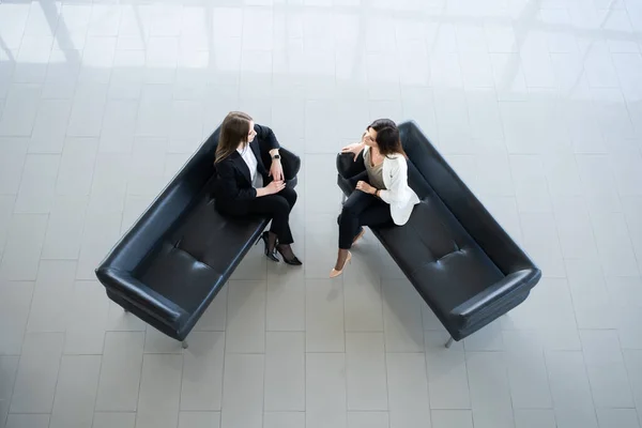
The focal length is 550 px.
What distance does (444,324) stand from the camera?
3.38 meters

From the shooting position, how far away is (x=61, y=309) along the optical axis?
3801 mm

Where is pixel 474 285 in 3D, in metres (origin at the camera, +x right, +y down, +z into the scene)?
(0.97, 0.45, 3.47)

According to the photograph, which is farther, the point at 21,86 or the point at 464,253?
the point at 21,86

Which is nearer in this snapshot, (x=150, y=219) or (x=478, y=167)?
(x=150, y=219)

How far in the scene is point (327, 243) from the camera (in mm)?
4125

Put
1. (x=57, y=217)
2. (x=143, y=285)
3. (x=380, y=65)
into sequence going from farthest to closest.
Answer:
(x=380, y=65) > (x=57, y=217) > (x=143, y=285)

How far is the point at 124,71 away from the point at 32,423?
9.41 feet

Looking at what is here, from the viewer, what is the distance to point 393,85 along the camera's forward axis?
189 inches

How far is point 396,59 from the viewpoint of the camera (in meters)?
4.92

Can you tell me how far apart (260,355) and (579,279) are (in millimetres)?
2391

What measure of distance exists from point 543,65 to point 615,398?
9.50 feet

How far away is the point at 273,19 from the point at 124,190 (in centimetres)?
210

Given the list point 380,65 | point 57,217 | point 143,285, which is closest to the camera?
point 143,285

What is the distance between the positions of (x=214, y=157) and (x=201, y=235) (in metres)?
0.52

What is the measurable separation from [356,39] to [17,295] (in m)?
3.47

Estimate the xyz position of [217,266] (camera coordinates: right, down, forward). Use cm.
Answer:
(-65, 34, 348)

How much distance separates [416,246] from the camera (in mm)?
3604

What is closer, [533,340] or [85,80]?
[533,340]

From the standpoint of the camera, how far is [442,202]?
3770 millimetres

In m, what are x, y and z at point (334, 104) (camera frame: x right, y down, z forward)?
(0.11, -0.94, 4.68)

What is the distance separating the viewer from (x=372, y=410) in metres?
3.56

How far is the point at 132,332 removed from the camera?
3748 millimetres
